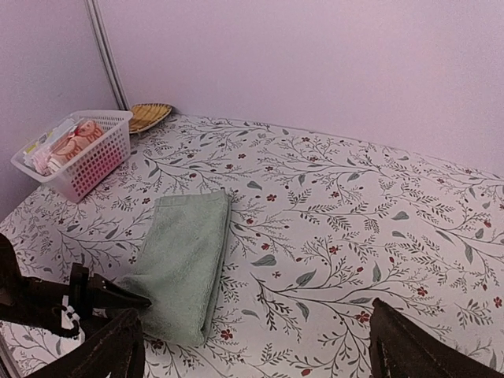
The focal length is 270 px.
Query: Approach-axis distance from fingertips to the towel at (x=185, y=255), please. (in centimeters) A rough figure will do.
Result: 23
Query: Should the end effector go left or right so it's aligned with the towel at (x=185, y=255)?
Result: left
